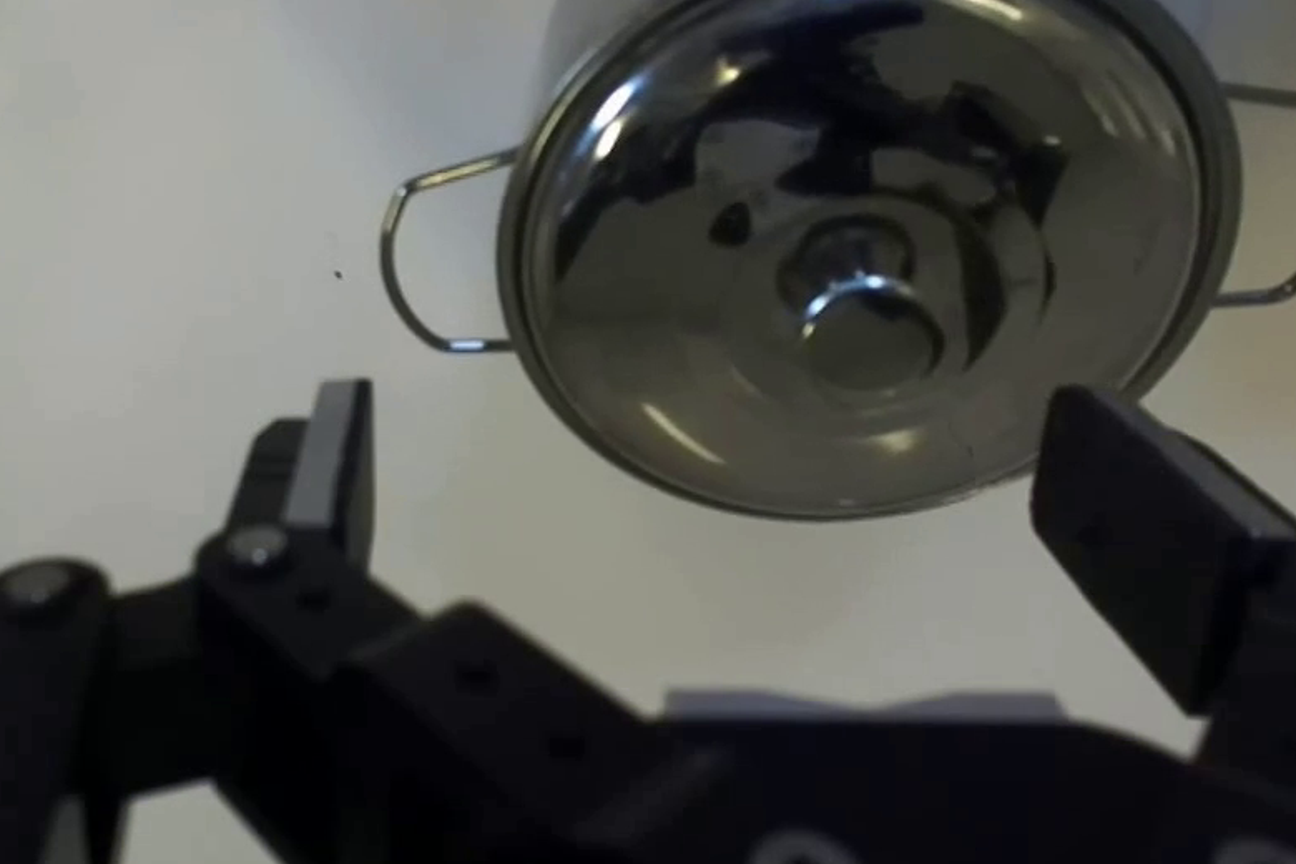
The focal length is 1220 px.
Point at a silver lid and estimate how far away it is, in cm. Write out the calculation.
Position in the image: (670, 356)
Endpoints: (503, 256), (1237, 209)
Size in pixels = sqrt((1237 - 503)^2 + (256 - 209)^2) = 736 px
True size: about 9.3 cm
Depth = focal length * true size / size in pixels = 1220 * 9.3 / 736 = 15.4 cm
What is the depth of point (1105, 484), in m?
0.146
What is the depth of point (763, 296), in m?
0.159
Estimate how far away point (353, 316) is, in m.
0.268
